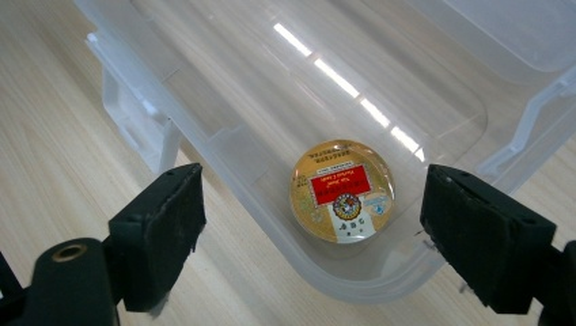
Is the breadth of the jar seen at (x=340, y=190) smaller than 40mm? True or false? false
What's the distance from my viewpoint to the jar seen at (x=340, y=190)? 19.3cm
